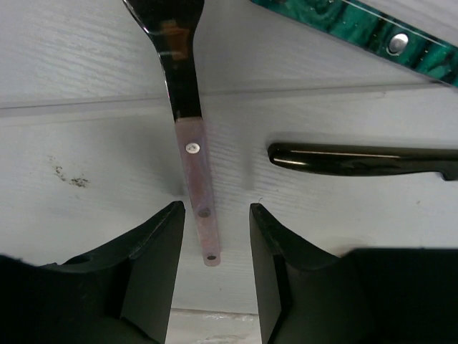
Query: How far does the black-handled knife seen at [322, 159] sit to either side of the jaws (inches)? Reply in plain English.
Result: The arm's lateral step to align the jaws with the black-handled knife seen at [322, 159] is 2.1in right.
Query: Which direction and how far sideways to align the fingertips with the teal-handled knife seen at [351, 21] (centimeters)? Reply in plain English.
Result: Seen from the wrist camera, the teal-handled knife seen at [351, 21] is offset from the fingertips by 4.8cm right.
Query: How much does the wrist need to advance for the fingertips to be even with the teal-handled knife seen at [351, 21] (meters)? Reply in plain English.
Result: The forward offset of the teal-handled knife seen at [351, 21] from the gripper's fingertips along the approach axis is 0.018m.
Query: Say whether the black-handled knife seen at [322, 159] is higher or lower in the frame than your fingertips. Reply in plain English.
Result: The black-handled knife seen at [322, 159] is higher in the frame.
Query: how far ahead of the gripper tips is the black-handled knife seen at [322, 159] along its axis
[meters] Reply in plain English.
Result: Ignoring sideways offset, the black-handled knife seen at [322, 159] is ahead of the fingertips along the gripper's pointing direction by 0.012m.
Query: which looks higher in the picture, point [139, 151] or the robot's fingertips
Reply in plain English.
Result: Point [139, 151] is higher in the picture.
